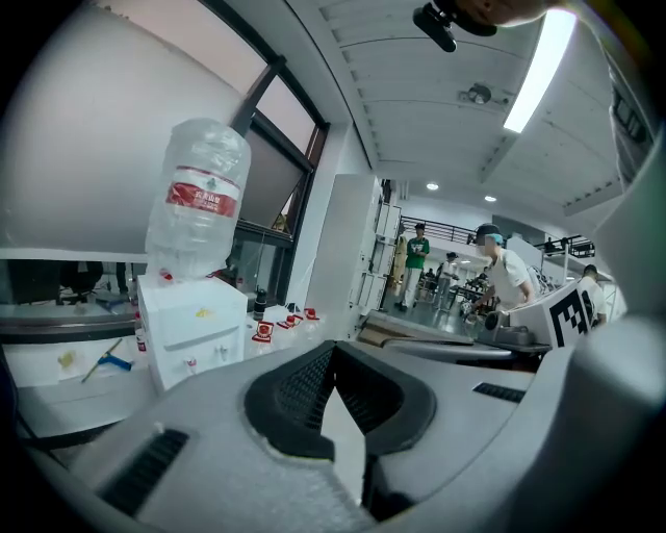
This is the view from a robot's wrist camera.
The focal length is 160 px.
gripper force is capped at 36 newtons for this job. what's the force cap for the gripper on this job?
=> 36 newtons
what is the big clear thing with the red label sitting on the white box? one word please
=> bottle
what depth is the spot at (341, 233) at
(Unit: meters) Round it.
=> 1.4 m
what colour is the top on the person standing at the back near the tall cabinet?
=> it's green.
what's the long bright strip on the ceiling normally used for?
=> it's used to light up the room.
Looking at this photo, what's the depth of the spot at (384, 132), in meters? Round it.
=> 1.8 m
